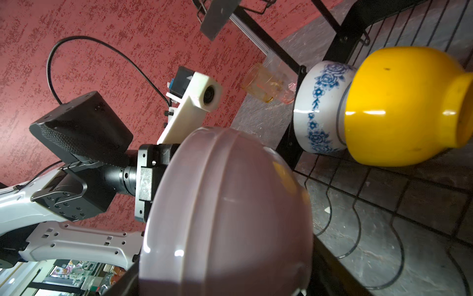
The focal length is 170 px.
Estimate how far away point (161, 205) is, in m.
0.063
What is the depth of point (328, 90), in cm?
17.7
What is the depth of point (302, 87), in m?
0.193
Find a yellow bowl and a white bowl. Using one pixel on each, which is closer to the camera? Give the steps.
Yellow bowl: at (409, 109), depth ~ 11.7 cm
White bowl: at (321, 99), depth ~ 17.8 cm
Depths: 11.7 < 17.8
Answer: yellow bowl
